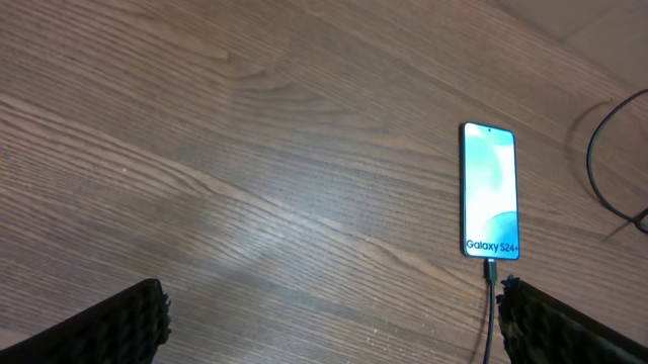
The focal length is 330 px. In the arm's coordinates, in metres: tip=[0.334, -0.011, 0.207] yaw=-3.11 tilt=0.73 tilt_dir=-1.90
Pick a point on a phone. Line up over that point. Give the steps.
Phone: at (489, 175)
Spot straight below the gripper: (249, 267)
Offset right in the picture ≈ 0.269 m
Offset up in the picture ≈ 0.107 m
Picture right, in the arm's axes = (cos(yaw), sin(yaw)) = (cos(-3.11), sin(-3.11)) = (-1.000, -0.032)
Picture up, in the arm's axes = (-sin(yaw), cos(yaw)) = (0.032, -1.000)
Move = offset right × picture right + offset up × picture up = 0.269 × (-1.000, -0.032) + 0.107 × (0.032, -1.000) = (-0.266, -0.116) m
Goal = tip + move = (0.334, -0.011) + (-0.266, -0.116) = (0.068, -0.127) m
Distance to move = √((-0.266)² + (-0.116)²) = 0.290 m
Lined up already (within 0.02 m)? 0.290 ≥ 0.02, so no
